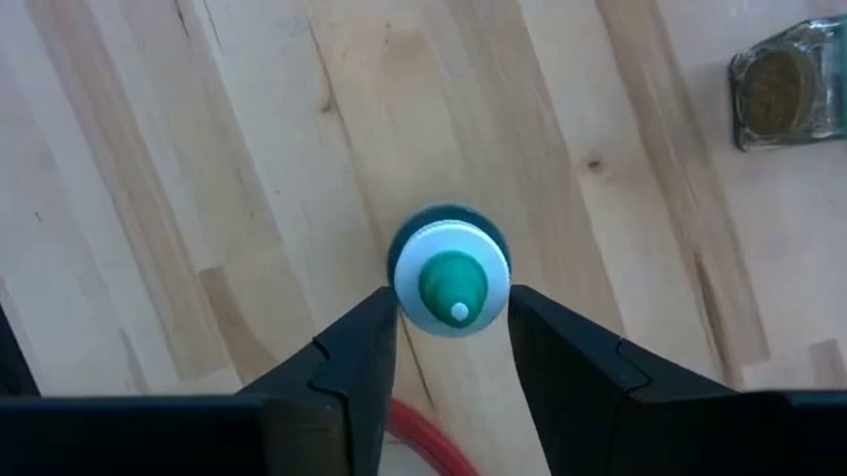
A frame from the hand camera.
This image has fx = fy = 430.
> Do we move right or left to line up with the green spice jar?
right
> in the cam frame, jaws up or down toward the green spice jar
up
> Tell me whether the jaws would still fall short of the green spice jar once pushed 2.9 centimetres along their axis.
yes
